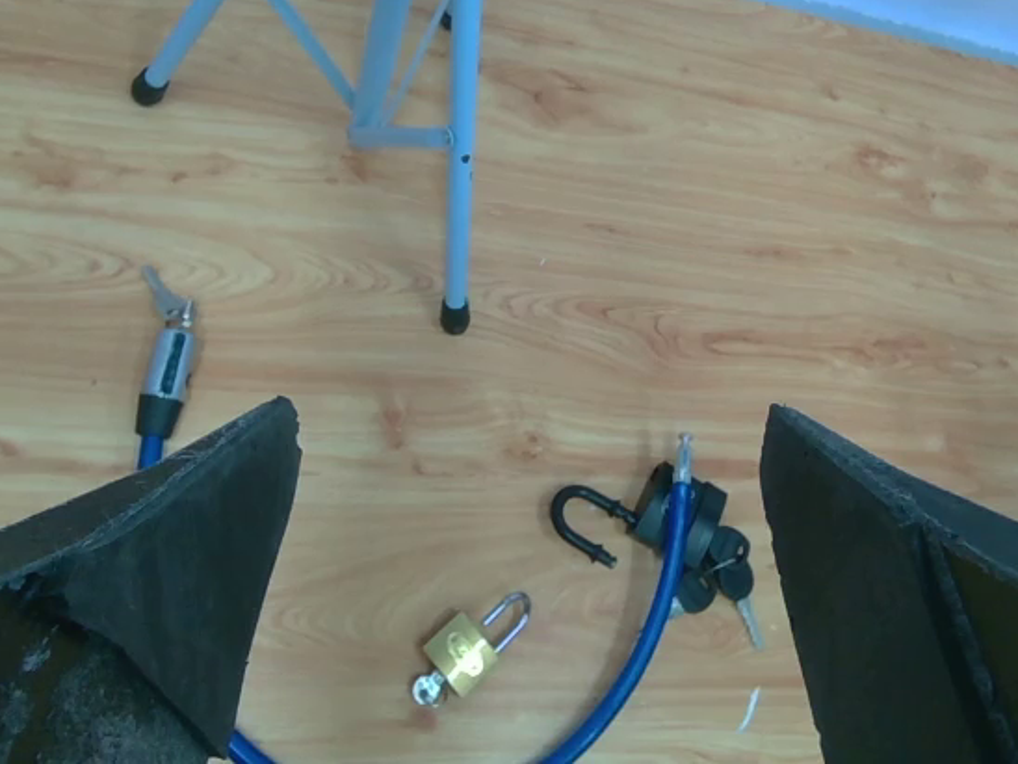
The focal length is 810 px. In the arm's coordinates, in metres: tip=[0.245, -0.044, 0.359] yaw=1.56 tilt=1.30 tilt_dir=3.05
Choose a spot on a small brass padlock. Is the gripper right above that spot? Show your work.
Small brass padlock: at (463, 653)
Going straight down, the gripper lands at: (348, 579)
Offset right in the image ≈ 0.067 m
Offset up in the image ≈ -0.038 m
Image right, in the arm's axes = (cos(yaw), sin(yaw)) = (cos(1.56), sin(1.56)) = (0.011, 1.000)
Image up, in the arm's axes = (-sin(yaw), cos(yaw)) = (-1.000, 0.011)
Move = offset right × image right + offset up × image up = 0.067 × (0.011, 1.000) + (-0.038) × (-1.000, 0.011) = (0.039, 0.067) m
Target = tip + move = (0.245, -0.044) + (0.039, 0.067) = (0.284, 0.023) m
Length of the move = √(0.039² + 0.067²) = 0.078 m
Lined up (within 0.02 m)? 0.078 ≥ 0.02, so no
